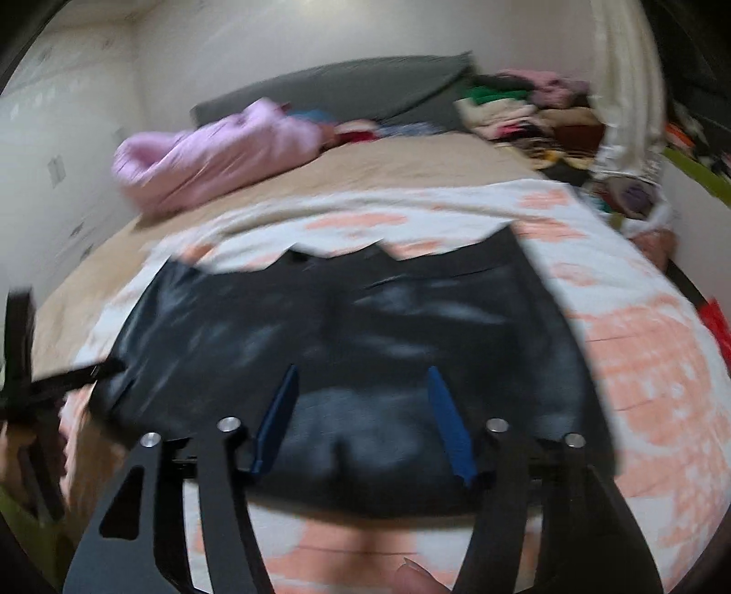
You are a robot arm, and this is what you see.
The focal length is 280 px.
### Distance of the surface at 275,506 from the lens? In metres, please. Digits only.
0.143

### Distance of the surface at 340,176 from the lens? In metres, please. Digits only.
0.808

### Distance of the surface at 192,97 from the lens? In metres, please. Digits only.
1.630

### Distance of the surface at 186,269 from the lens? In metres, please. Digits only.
0.322

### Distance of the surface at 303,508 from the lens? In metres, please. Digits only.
0.144

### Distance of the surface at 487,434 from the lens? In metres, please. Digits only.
0.067

